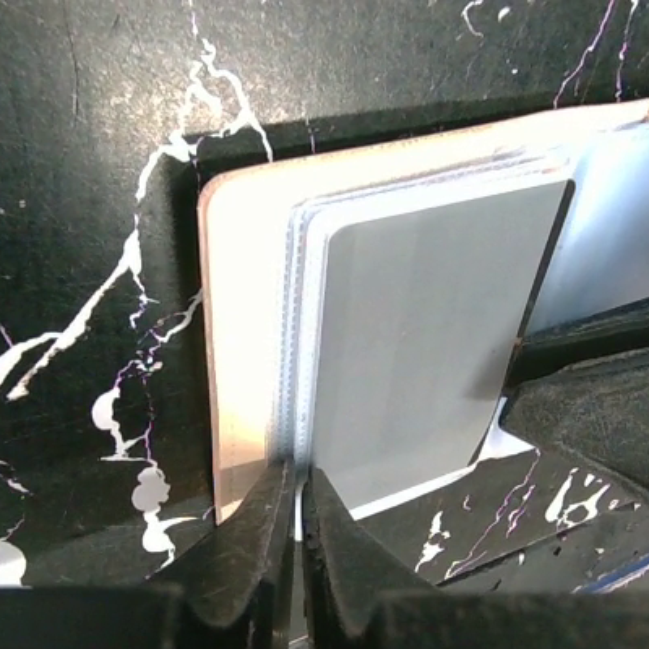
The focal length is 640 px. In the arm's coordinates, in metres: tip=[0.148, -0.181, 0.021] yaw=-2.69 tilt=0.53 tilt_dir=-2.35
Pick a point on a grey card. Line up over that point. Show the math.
Grey card: at (430, 287)
Where the gripper would land: (282, 454)
Error right in the image ~ 0.028 m
Error up in the image ~ 0.046 m
Image right, in the arm's axes = (cos(yaw), sin(yaw)) = (cos(-2.69), sin(-2.69)) = (-0.900, -0.436)
Image up, in the arm's axes = (-sin(yaw), cos(yaw)) = (0.436, -0.900)
Move = error right * image right + error up * image up = 0.028 * (-0.900, -0.436) + 0.046 * (0.436, -0.900) = (-0.005, -0.054) m
New position = tip + move = (0.148, -0.181) + (-0.005, -0.054) = (0.143, -0.235) m
Length of the move = sqrt((-0.005)**2 + (-0.054)**2) = 0.054 m
Lined up already (within 0.02 m)? 0.054 >= 0.02, so no
